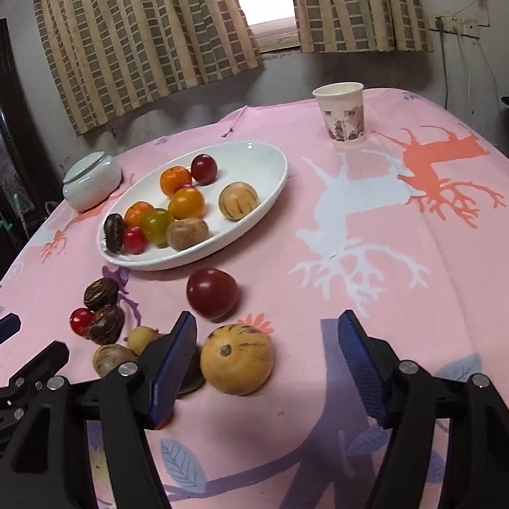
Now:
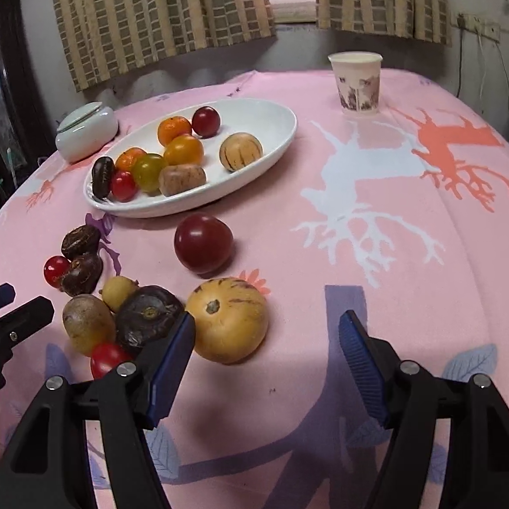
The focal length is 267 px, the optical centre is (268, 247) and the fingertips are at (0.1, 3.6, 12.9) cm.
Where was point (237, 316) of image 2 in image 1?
[246, 357]
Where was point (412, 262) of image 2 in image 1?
[399, 289]
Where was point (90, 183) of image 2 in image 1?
[103, 239]
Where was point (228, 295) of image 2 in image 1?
[237, 340]
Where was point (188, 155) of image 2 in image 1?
[191, 208]
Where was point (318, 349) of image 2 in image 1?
[317, 375]
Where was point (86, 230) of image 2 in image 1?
[105, 283]
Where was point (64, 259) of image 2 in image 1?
[88, 310]
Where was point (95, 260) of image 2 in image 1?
[117, 311]
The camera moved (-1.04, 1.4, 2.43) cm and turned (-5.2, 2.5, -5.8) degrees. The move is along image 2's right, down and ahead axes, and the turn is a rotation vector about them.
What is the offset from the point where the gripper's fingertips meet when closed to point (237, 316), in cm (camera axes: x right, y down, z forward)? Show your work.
Same point in image 1: (246, 357)
Lens distortion: too large to triangulate
Depth by eye ~ 12.2 cm
Right of the camera = (x - centre x) * depth / focal length = (237 - 268) * 12.2 / 267 = -1.4 cm
Down from the camera = (y - centre y) * depth / focal length = (316 - 247) * 12.2 / 267 = 3.2 cm
From the fingertips = (right, down, depth) - fingertips = (-1.4, 3.2, 12.2) - (0.1, 3.6, 12.9) = (-1.5, -0.4, -0.7) cm
Is that point where the fingertips would close? yes
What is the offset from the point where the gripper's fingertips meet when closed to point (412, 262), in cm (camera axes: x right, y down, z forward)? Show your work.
Same point in image 1: (399, 289)
Lens distortion: too large to triangulate
Depth by eye ~ 15.6 cm
Right of the camera ~ 9.4 cm
Down from the camera ~ 1.0 cm
From the fingertips = (right, down, depth) - fingertips = (9.4, 1.0, 15.6) - (0.1, 3.6, 12.9) = (9.3, -2.6, 2.7) cm
Is that point where the fingertips would close? no
